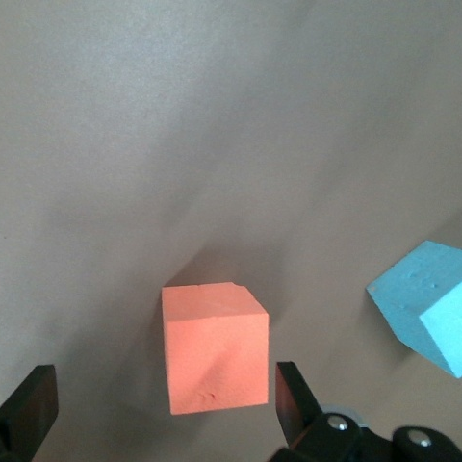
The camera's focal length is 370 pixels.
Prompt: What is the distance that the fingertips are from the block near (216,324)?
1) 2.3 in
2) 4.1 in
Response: 1)

